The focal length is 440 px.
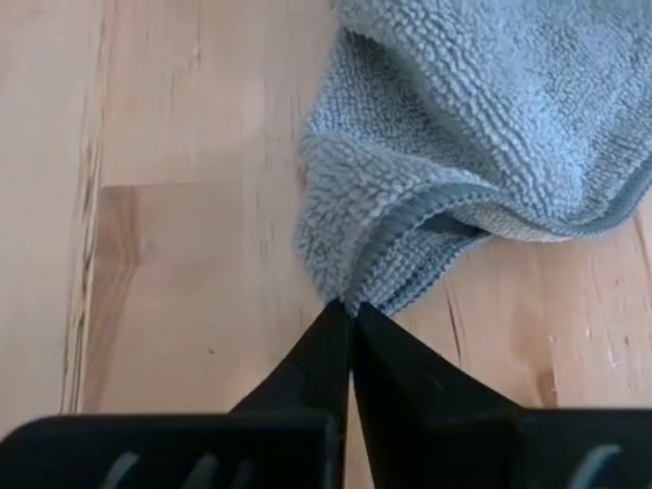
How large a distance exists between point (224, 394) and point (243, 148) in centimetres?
7.4

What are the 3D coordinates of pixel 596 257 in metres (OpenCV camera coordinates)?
(0.082, 0.004, 0.135)

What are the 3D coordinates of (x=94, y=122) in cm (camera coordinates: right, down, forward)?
(-7.5, -3.9, 13.9)

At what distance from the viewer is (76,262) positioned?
5.04 inches

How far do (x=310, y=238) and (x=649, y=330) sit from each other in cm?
10.3

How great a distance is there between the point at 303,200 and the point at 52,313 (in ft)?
0.26

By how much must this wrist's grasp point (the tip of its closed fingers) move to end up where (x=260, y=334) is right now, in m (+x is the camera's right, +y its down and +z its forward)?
(-0.026, 0.007, 0.016)

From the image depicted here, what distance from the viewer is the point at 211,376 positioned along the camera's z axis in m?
0.12

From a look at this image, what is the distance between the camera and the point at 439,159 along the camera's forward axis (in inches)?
5.27

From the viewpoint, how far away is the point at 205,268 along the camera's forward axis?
0.13 m

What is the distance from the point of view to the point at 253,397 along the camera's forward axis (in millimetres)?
62

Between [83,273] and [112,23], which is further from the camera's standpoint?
[112,23]

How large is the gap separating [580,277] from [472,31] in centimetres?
8.0

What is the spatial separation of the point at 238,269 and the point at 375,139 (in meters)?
0.06

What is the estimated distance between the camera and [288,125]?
0.463 feet

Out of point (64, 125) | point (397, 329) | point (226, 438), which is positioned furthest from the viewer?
point (64, 125)

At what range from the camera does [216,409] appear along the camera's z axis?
120 millimetres

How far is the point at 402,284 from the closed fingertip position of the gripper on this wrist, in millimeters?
23

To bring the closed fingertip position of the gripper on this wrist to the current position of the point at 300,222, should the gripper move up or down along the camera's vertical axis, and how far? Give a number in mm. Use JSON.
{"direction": "up", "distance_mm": 25}

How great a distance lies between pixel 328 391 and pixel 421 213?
6.6 centimetres

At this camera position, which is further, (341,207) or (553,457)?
(341,207)

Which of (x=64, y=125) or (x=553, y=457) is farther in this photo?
(x=64, y=125)

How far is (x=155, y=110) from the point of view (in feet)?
0.46

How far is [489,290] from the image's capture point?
132 millimetres

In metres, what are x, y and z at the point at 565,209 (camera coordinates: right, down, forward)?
(0.070, -0.010, 0.131)

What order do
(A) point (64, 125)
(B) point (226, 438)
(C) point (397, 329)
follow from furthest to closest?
1. (A) point (64, 125)
2. (C) point (397, 329)
3. (B) point (226, 438)

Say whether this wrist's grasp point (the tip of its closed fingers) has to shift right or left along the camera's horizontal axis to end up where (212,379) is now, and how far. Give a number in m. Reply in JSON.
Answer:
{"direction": "left", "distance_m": 0.039}
